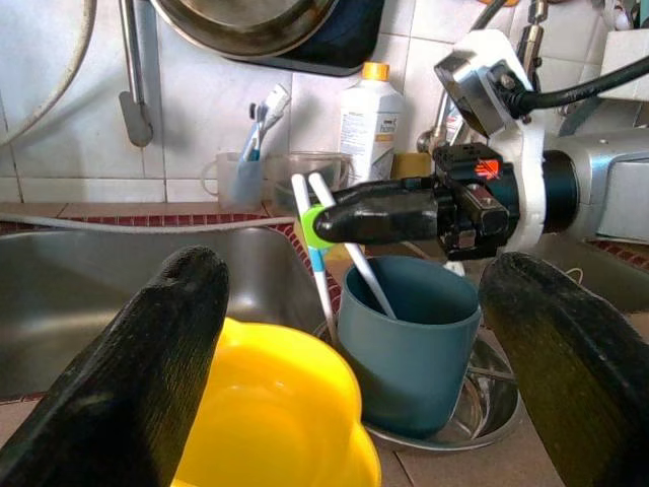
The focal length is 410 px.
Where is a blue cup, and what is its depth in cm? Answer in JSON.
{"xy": [406, 340], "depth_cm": 21.0}
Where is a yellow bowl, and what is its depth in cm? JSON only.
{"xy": [264, 416], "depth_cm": 22.7}
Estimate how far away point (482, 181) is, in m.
0.207
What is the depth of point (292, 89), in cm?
62.7
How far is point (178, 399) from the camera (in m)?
0.071
